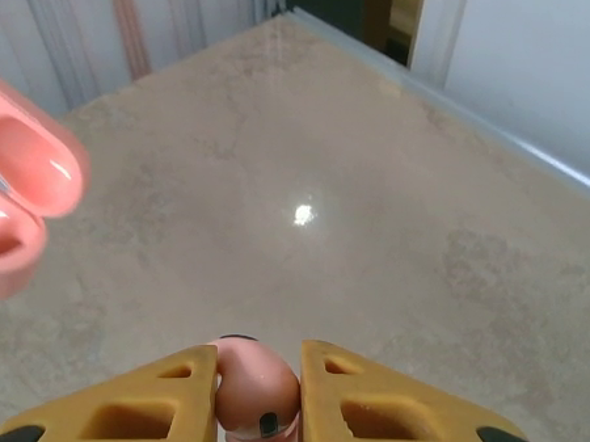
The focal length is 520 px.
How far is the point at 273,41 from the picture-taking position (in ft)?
2.495

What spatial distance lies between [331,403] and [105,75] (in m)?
0.763

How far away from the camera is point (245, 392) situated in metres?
0.085

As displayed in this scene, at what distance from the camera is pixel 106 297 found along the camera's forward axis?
1.592 ft

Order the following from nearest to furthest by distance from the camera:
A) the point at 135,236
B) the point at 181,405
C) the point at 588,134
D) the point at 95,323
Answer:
the point at 181,405
the point at 95,323
the point at 135,236
the point at 588,134

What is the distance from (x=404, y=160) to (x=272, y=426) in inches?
21.24

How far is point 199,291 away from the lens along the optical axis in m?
0.490

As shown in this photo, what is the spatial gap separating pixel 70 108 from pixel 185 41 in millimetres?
209

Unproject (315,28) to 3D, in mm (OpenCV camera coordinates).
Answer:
(31, -297, 781)

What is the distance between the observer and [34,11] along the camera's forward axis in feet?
2.009

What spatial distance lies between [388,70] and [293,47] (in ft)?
0.474

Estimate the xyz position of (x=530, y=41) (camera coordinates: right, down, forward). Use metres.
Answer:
(0.286, -0.219, 0.632)

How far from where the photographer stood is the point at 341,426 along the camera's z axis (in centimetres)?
6.7

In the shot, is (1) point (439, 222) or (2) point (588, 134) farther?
(2) point (588, 134)

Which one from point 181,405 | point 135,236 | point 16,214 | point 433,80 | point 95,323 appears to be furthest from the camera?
point 433,80

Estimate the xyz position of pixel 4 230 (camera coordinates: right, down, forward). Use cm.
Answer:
(-7.5, 0.2, 12.8)

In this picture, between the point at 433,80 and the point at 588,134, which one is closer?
the point at 588,134

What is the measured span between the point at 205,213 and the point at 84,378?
20.0 cm

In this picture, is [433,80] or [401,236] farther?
[433,80]

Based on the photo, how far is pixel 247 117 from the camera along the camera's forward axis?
0.650 m

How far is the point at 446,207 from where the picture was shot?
557 millimetres

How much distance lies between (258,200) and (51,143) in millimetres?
443

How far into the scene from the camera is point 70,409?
0.068m
